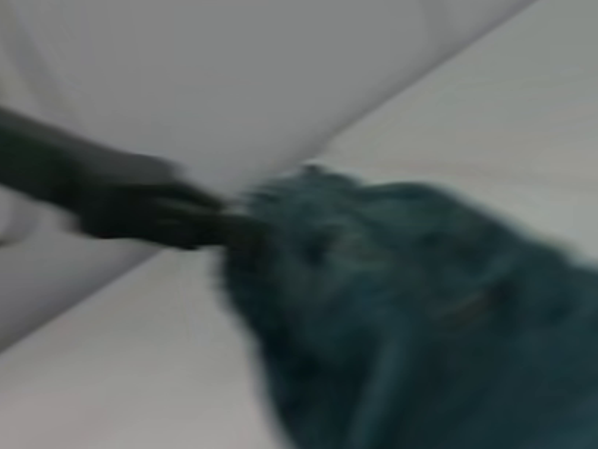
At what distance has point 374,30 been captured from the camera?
913 mm

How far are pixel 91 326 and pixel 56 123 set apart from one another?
0.581 feet

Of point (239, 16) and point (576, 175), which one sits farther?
point (239, 16)

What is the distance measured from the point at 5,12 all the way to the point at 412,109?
38.3 cm

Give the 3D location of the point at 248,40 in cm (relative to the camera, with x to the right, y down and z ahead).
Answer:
(-4.7, -17.4, 85.0)

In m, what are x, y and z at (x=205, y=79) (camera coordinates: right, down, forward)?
(-0.086, -0.134, 0.839)

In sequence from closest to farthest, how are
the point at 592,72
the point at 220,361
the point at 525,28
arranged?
the point at 220,361
the point at 592,72
the point at 525,28

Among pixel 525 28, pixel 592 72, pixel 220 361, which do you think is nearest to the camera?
pixel 220 361

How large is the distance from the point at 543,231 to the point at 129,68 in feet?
1.382

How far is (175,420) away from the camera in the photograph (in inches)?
21.28

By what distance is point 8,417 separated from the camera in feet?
2.148

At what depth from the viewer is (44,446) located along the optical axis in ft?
1.925

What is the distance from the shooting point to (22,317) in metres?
0.811

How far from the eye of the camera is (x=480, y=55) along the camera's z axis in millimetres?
949

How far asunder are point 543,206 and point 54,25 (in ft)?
1.434

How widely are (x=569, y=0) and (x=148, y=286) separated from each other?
564mm

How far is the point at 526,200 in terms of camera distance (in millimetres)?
594

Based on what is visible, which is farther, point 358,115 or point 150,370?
point 358,115

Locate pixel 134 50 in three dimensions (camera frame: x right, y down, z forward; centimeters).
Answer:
(-14.4, -15.3, 80.1)

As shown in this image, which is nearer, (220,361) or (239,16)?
(220,361)

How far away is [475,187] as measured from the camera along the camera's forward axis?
2.140 ft

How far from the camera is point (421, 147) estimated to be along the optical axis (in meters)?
0.780

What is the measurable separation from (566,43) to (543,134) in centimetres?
21.1
